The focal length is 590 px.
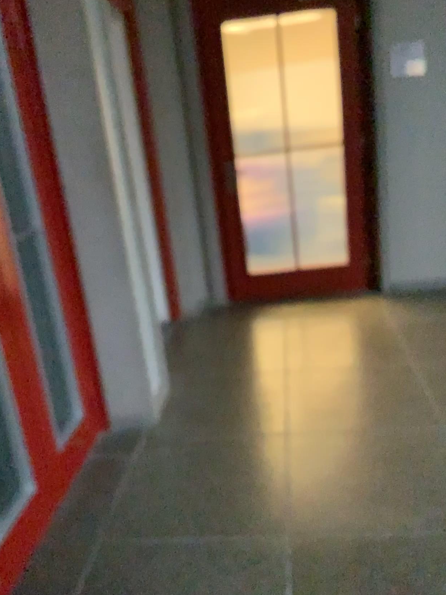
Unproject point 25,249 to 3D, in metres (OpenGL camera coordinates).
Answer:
(-0.75, 0.18, -2.24)

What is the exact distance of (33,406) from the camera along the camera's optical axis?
2166 mm

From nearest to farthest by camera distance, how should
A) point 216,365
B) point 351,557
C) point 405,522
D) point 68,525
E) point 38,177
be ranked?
point 351,557, point 405,522, point 68,525, point 38,177, point 216,365

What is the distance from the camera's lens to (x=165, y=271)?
4.31 m

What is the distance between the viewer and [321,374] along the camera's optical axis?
128 inches

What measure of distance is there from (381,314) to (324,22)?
2.03 metres

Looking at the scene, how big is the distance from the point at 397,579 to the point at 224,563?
1.79 feet

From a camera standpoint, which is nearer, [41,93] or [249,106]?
[41,93]

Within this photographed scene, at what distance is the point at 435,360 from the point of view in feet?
10.6

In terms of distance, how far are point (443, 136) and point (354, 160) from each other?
61cm

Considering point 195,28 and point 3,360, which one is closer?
point 3,360

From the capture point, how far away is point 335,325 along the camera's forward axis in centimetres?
393

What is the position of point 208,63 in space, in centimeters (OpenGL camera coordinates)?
(-10, 164, -414)

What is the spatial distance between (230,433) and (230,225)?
2099 millimetres

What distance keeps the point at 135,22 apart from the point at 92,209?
1.82 m

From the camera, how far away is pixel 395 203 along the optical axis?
14.0 ft

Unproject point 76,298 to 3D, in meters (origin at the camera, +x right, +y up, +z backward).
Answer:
(-0.67, 0.00, -2.69)

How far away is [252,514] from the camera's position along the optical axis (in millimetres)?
2181

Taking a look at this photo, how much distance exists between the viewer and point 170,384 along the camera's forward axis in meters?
3.30

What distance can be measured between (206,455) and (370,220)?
2.49m

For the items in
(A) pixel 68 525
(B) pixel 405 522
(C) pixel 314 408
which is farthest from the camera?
(C) pixel 314 408

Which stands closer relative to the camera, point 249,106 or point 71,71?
point 71,71

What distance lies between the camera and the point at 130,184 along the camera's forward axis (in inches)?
109
